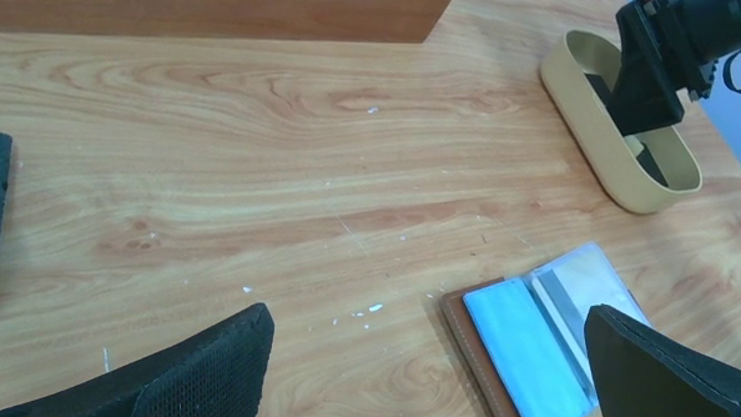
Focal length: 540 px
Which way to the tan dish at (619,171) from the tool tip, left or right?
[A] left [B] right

B

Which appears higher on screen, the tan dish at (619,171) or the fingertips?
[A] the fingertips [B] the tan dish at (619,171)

B

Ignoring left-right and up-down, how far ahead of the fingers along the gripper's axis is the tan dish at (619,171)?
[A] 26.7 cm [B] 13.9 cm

A

